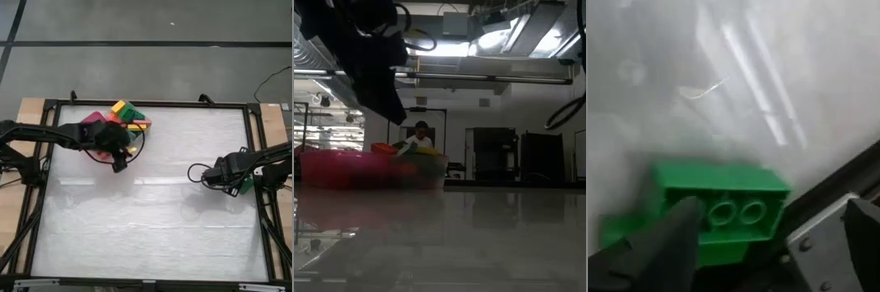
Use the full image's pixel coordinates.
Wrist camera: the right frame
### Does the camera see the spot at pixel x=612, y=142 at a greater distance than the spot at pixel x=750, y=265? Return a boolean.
False

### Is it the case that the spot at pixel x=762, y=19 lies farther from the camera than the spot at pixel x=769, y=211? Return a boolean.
False

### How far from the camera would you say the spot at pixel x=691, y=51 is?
Roughly 5.3 inches

